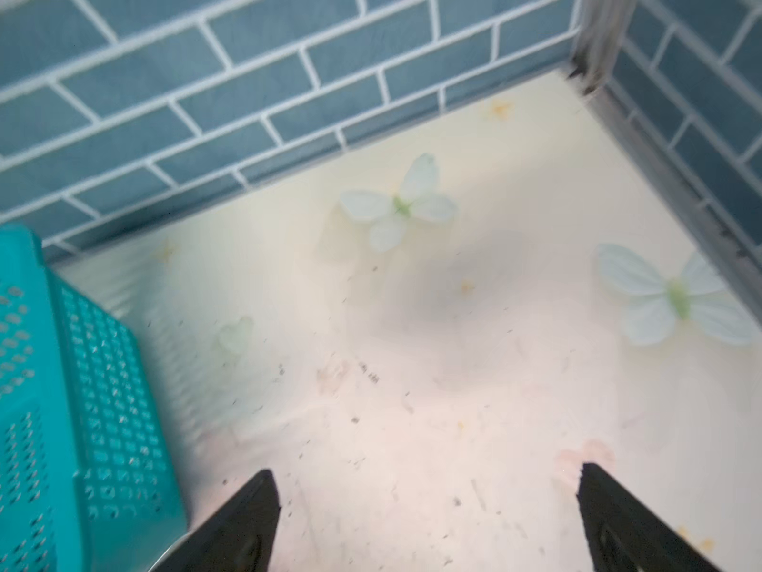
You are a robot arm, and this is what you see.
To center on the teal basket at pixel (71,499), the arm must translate left.
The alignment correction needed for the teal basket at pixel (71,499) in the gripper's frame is 6.7 in left and 2.5 in down.
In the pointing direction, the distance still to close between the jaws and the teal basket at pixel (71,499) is 1.3 in.
